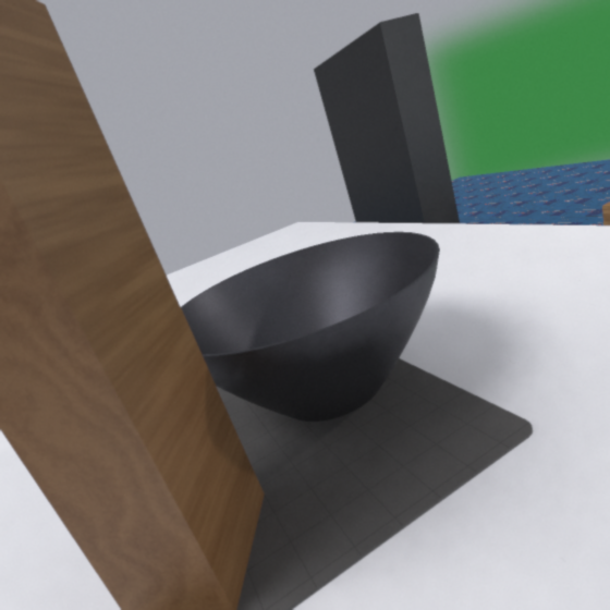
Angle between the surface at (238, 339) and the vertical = 34°
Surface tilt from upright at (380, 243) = 19°
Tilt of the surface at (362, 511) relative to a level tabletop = 0°
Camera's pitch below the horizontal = 19°
